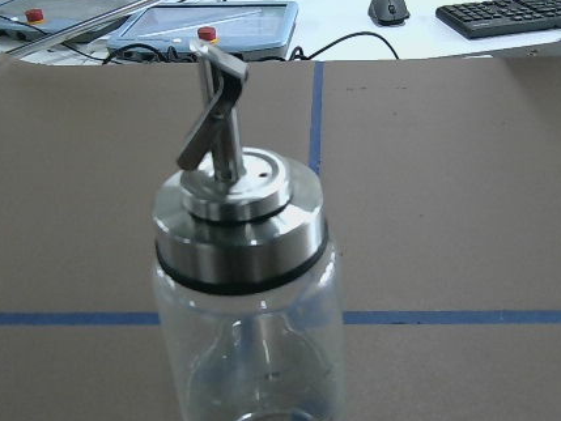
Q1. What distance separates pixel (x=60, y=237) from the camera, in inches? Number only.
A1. 17.4

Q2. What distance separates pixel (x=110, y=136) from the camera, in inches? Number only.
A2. 22.1

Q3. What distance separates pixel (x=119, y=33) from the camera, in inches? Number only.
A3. 39.6

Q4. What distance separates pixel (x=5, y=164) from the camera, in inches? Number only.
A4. 20.9

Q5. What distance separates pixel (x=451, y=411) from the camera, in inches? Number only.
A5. 12.1

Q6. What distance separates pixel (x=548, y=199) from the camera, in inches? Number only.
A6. 17.7

